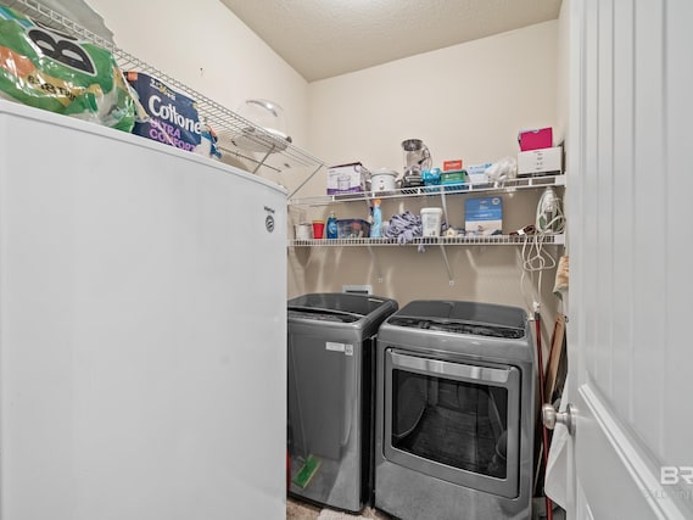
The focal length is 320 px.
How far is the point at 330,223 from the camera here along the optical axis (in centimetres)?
206

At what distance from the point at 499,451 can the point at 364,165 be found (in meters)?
1.80

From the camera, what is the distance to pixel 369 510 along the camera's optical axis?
1482 mm

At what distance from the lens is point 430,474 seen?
132cm

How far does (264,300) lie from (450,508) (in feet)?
3.81

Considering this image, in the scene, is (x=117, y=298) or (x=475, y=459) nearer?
(x=117, y=298)

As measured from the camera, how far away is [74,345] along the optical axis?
543 mm

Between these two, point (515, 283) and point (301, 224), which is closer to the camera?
point (515, 283)

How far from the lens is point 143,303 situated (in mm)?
637

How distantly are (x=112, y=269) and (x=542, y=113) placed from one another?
2120 millimetres

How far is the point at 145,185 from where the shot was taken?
631mm

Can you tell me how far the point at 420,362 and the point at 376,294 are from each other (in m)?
0.88

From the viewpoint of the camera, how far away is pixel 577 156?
696 millimetres

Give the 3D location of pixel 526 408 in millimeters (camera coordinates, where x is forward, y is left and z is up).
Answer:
(1171, -678, -556)

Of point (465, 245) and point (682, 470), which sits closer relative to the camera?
point (682, 470)

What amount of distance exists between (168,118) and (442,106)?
1.69 m

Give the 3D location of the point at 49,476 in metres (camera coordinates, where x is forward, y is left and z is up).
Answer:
(0.52, 0.48, -0.35)

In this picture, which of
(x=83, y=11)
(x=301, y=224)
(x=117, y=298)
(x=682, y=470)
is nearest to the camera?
(x=682, y=470)

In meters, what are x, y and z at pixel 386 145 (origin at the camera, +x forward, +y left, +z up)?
(2.16, -0.28, 0.79)

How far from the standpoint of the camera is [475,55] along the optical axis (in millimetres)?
1919

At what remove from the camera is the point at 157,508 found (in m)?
0.68

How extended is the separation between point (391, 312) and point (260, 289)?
1.06 metres

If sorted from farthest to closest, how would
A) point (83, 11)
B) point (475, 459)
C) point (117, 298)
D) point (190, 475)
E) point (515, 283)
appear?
point (515, 283)
point (475, 459)
point (83, 11)
point (190, 475)
point (117, 298)
